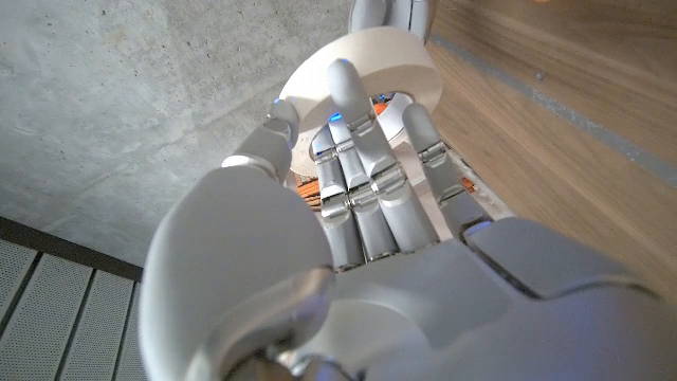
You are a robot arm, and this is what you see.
Question: Roughly how much farther back than the point at (583, 233) is the point at (55, 113) (millimeters)?
Answer: About 331 millimeters.

Question: Using depth, how far is the point at (583, 233) from the point at (474, 68) (millimeters)?
Answer: About 332 millimeters.

Question: How far from the camera would you say the point at (131, 126) is (millimeters)?
Answer: About 815 millimeters.

